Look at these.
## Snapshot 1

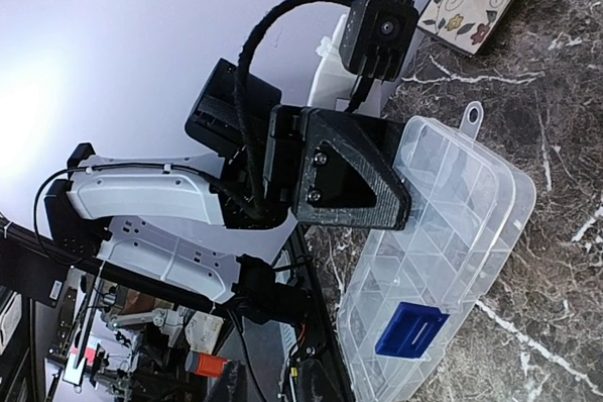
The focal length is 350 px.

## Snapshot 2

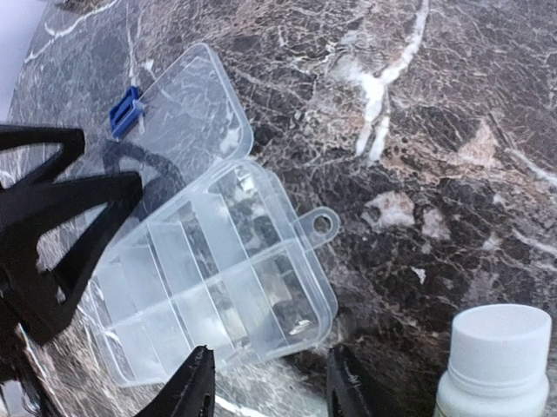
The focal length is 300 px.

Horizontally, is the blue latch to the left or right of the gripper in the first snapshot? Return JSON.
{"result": "right"}
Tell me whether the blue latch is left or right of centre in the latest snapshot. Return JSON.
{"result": "left"}
